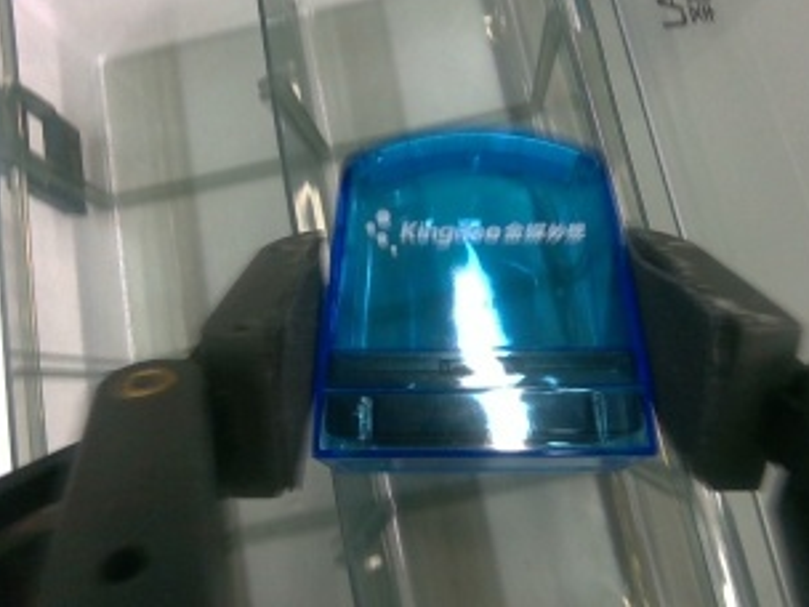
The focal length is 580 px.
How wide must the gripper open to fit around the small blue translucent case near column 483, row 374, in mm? 49 millimeters
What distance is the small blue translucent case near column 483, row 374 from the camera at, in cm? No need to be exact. 9 centimeters
